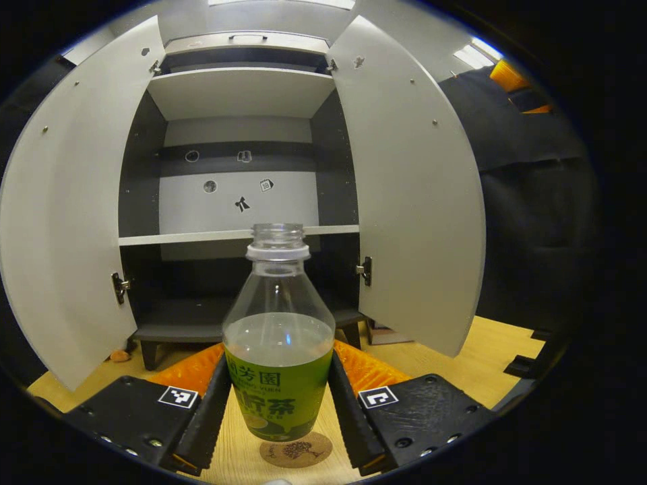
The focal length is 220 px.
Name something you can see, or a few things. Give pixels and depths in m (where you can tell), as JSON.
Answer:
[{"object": "clear uncapped bottle", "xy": [278, 337]}, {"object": "cabinet", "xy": [237, 236], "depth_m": 0.326}, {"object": "round cork coaster", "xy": [295, 449]}]

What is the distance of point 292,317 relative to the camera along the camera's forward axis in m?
0.096

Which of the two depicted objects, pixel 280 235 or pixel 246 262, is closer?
pixel 280 235

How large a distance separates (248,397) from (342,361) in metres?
0.060

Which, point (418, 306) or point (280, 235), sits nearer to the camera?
point (280, 235)

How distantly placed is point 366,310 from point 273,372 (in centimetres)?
34.4

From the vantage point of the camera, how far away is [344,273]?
1.602 ft

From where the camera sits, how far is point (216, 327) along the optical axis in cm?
34.6

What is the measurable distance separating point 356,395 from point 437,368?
43.0cm

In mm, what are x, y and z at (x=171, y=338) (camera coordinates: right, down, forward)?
(-257, 194, 277)

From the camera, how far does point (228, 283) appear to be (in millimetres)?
563

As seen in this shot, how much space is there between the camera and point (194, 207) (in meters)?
0.529

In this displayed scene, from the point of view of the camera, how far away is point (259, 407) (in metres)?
0.087

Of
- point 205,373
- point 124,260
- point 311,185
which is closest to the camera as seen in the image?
point 205,373

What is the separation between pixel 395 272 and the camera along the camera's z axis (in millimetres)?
329

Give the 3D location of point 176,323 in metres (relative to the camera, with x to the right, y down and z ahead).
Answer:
(-0.281, 0.184, 0.328)

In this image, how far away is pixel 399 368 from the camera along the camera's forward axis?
0.372m

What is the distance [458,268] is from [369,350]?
13.87 inches
